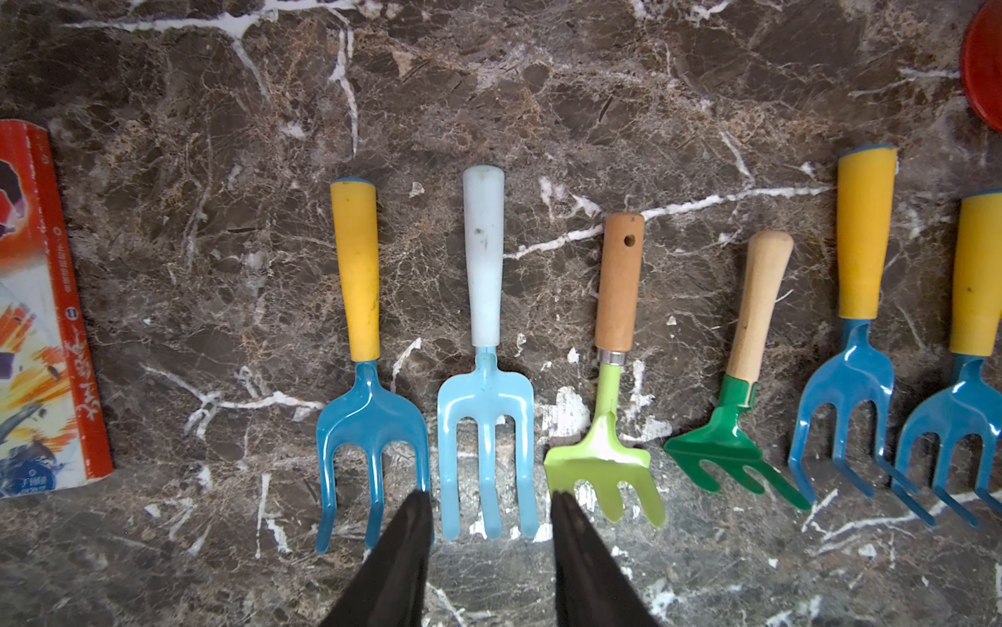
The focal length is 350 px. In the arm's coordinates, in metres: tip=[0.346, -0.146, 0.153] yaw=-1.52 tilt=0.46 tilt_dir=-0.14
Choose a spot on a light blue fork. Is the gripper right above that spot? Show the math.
Light blue fork: pixel (485, 395)
Going straight down, the gripper lands at: (471, 392)
Offset right in the image ≈ 0.010 m
Offset up in the image ≈ -0.002 m
Image right, in the arm's axes = (cos(yaw), sin(yaw)) = (cos(-1.52), sin(-1.52)) = (0.051, -0.999)
Image up, in the arm's axes = (-sin(yaw), cos(yaw)) = (0.999, 0.051)
Move = offset right * image right + offset up * image up = 0.010 * (0.051, -0.999) + (-0.002) * (0.999, 0.051) = (-0.001, -0.010) m
Goal = tip + move = (0.346, -0.146) + (-0.001, -0.010) = (0.345, -0.156) m
Length of the move = sqrt((-0.001)^2 + (-0.010)^2) = 0.010 m
Lined up (within 0.02 m)? 0.010 < 0.02, so yes
